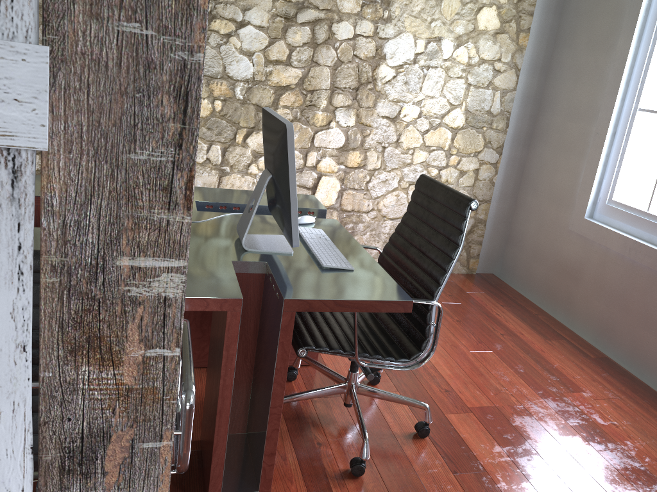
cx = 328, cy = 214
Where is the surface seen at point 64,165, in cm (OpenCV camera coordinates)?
(-32, -6, 68)

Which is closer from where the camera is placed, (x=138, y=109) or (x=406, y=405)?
(x=138, y=109)

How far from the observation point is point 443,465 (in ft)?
7.14

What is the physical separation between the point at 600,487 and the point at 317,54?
2731 millimetres

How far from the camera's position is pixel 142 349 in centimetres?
77

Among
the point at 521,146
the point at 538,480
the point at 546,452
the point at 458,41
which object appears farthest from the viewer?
the point at 521,146

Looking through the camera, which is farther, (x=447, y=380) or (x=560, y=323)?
(x=560, y=323)

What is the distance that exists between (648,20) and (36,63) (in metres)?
3.65

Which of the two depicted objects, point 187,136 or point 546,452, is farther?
point 546,452

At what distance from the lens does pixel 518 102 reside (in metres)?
4.09

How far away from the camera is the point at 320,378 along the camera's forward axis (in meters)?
2.65

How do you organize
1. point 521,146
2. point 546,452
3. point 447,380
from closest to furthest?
point 546,452
point 447,380
point 521,146

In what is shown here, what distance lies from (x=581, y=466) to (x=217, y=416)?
1.52 meters

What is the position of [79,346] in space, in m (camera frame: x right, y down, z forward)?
(-0.33, 0.17, 0.75)

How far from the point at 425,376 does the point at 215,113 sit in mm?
1986

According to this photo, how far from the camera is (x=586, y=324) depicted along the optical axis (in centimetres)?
358

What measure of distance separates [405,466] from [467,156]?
248cm

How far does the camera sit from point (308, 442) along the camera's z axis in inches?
86.3

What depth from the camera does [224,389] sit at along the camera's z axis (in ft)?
5.60

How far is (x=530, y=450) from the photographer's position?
7.71 feet

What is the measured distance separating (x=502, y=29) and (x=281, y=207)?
267 cm

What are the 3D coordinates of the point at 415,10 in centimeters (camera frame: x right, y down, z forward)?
(56, -132, 367)

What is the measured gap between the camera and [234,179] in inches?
144
